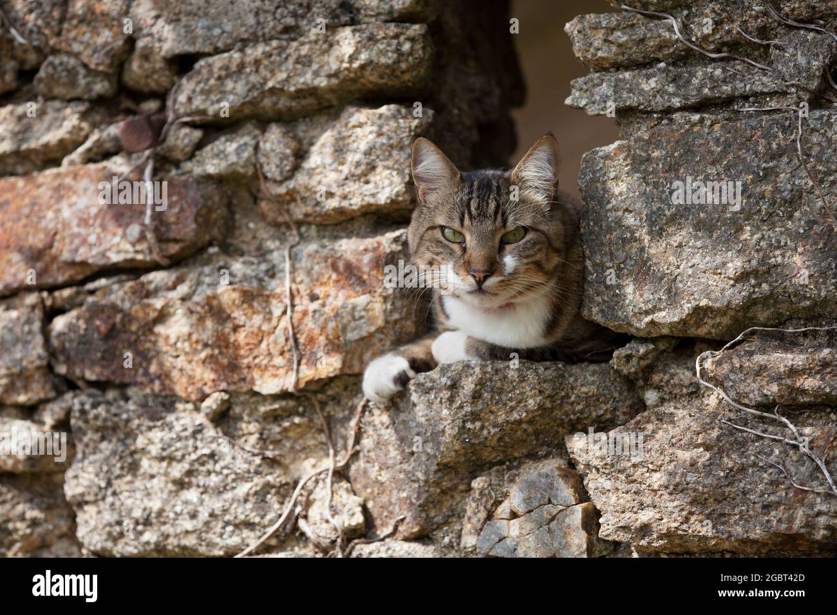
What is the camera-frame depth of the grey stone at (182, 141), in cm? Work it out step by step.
Edges: (190, 126), (170, 160)
Actual size across the line of sight ≈ 15.8 cm
Size in pixels = √((190 - 170)² + (160 - 126)²) = 39 px
Focal length ≈ 810 px
Distance from the camera = focal length × actual size / size in pixels = 810 × 15.8 / 39 = 328.2 cm
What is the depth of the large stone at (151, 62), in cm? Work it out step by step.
Edges: (148, 36), (148, 93)
Actual size across the line of sight ≈ 23.3 cm
Size in pixels = 93 - 36 = 57 px
Distance from the camera = focal length × actual size / size in pixels = 810 × 23.3 / 57 = 331.1 cm
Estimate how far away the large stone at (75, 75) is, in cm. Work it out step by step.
Edges: (33, 78), (117, 78)
Actual size across the line of sight ≈ 35.1 cm
Size in pixels = 117 - 33 = 84 px
Distance from the camera = focal length × actual size / size in pixels = 810 × 35.1 / 84 = 338.5 cm
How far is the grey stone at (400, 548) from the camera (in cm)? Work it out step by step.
Edges: (351, 551), (440, 551)
Actual size across the line of sight ≈ 30.9 cm
Size in pixels = 440 - 351 = 89 px
Distance from the camera = focal length × actual size / size in pixels = 810 × 30.9 / 89 = 281.2 cm
